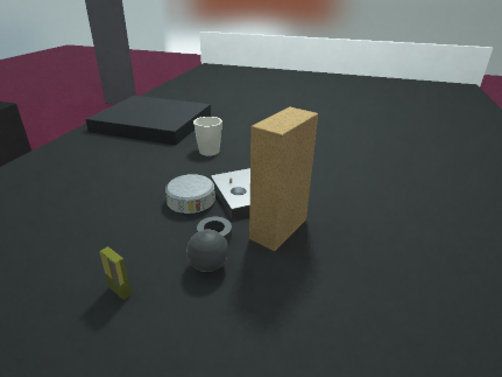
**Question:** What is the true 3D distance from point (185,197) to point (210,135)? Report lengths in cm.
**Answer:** about 22.2 cm

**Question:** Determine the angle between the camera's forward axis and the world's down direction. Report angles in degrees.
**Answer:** about 58 degrees

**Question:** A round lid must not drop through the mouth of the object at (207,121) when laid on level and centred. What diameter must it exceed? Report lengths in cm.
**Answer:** about 5.7 cm

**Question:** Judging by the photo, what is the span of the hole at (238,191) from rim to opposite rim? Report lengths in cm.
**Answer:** about 2.9 cm

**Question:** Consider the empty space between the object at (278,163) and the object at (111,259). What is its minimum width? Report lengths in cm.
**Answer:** about 18.6 cm

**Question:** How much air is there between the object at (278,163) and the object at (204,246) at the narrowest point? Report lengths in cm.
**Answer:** about 5.4 cm

